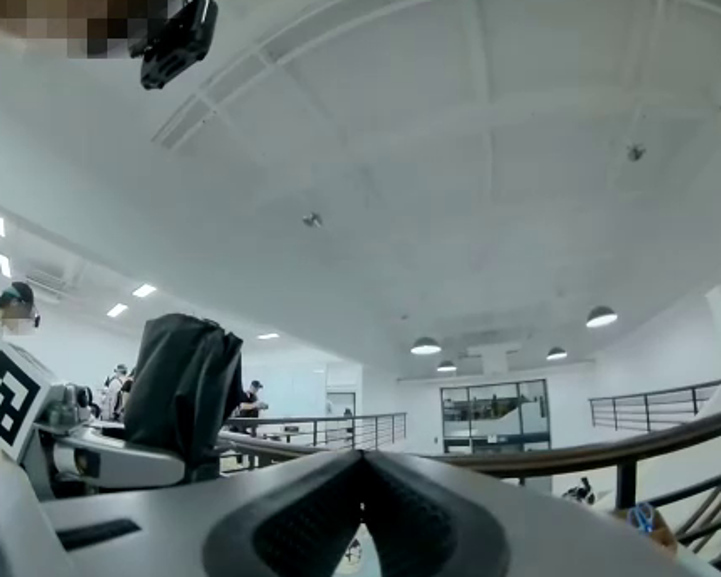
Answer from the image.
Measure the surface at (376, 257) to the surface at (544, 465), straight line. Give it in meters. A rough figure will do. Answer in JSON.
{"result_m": 3.8}
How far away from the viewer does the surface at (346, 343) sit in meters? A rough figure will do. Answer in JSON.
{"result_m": 4.6}
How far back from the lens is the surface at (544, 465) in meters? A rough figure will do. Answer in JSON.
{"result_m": 0.5}
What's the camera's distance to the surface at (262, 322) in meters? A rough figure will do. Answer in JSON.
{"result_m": 3.2}
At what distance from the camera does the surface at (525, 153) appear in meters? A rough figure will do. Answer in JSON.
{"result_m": 2.5}
